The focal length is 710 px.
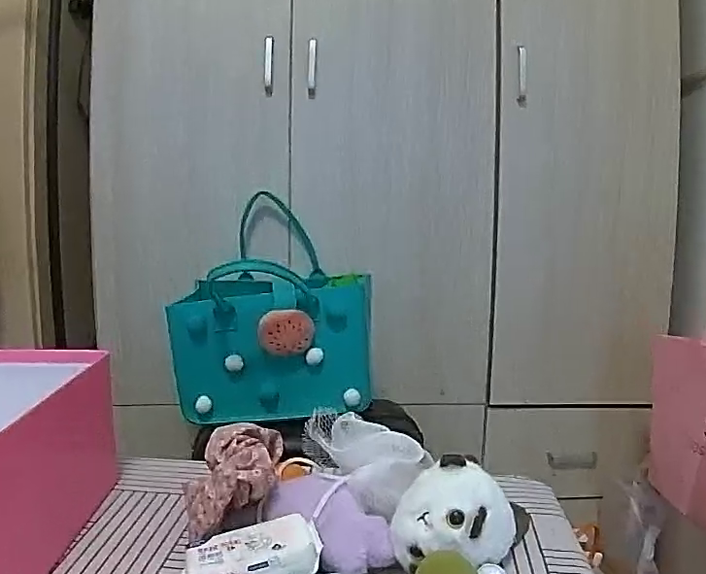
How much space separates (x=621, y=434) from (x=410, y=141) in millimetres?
678

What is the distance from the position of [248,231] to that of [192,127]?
0.685 ft

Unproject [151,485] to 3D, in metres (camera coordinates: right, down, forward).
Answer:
(-0.166, 0.157, 0.562)

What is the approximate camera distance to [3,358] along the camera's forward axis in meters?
0.565

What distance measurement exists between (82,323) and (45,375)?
102.2 centimetres

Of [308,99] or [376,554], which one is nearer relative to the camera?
[376,554]

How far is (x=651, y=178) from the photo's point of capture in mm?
1251

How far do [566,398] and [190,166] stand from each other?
0.795 metres

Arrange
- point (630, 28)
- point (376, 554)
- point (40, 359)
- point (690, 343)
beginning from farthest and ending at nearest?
point (630, 28)
point (690, 343)
point (40, 359)
point (376, 554)

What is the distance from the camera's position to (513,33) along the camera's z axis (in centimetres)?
121.3

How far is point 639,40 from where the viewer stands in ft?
4.000

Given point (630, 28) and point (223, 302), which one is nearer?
point (223, 302)

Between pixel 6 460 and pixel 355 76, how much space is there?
98.4 centimetres

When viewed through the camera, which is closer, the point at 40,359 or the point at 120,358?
the point at 40,359

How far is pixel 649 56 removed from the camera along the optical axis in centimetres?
122.3

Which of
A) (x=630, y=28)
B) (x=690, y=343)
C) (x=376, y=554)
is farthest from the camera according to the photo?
(x=630, y=28)

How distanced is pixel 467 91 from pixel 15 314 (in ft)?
3.159

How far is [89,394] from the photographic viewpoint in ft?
1.678

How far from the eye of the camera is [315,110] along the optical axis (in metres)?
1.222

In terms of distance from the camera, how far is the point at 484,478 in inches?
16.69

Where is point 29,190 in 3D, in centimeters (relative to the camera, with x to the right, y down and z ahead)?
(-63.2, -21.4, 133.2)

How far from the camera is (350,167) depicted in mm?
1236

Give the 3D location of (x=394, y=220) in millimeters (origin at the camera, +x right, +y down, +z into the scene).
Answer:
(71, -115, 1250)
